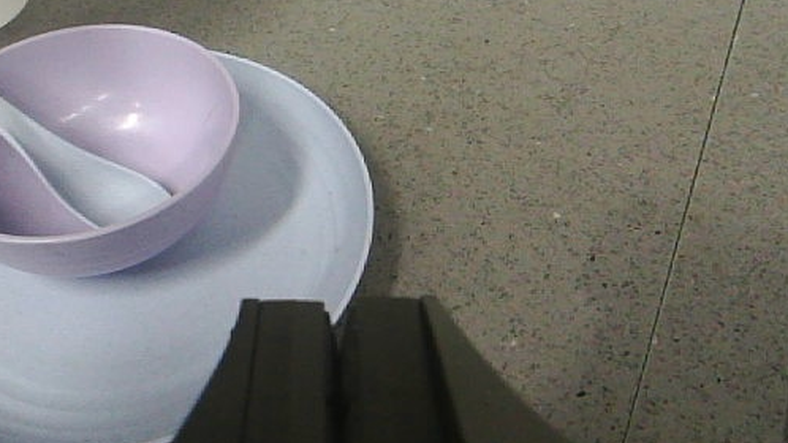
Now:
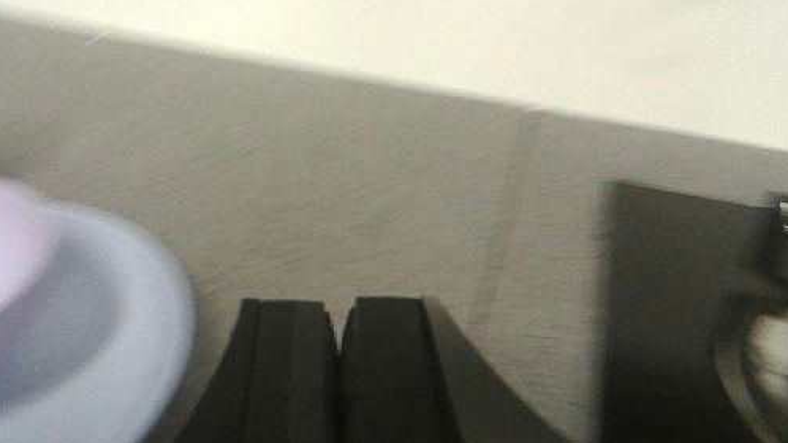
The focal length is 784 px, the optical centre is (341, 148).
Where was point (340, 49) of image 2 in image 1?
out of view
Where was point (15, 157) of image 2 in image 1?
out of view
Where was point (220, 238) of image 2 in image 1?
[398, 97]
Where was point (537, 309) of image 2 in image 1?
[751, 213]
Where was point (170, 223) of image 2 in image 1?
[344, 76]
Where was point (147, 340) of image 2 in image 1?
[334, 212]
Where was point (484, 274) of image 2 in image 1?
[691, 165]
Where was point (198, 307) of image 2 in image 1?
[379, 175]
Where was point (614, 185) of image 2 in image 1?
out of view
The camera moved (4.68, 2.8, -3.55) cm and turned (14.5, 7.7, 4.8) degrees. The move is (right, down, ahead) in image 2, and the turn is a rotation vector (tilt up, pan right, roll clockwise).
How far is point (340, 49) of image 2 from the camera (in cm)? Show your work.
Match in image 1: out of view, so can't triangulate
Estimated depth ≈ 68.0 cm
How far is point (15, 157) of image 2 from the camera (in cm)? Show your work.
Match in image 1: out of view, so can't triangulate
Estimated depth ≈ 53.8 cm
